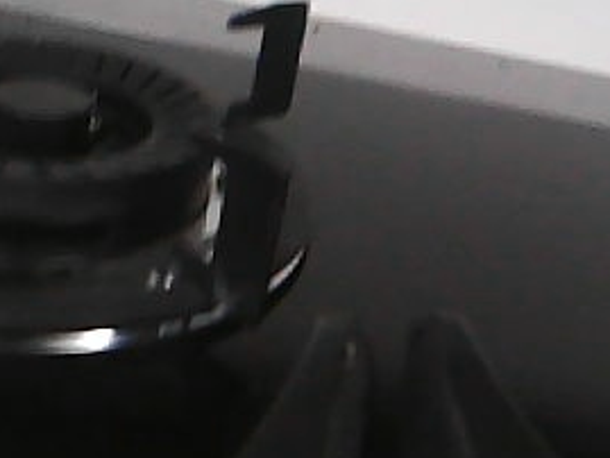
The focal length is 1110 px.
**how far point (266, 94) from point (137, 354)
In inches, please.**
Around 5.6 inches.

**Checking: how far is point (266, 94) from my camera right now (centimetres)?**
The camera is 42.0 centimetres from point (266, 94).

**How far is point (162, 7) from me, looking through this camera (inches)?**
It's about 22.4 inches away.

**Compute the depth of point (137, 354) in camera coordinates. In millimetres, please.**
The depth is 308 millimetres.

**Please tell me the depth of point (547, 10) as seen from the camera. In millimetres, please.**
It's roughly 600 millimetres from the lens.

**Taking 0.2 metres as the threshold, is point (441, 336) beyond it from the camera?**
No

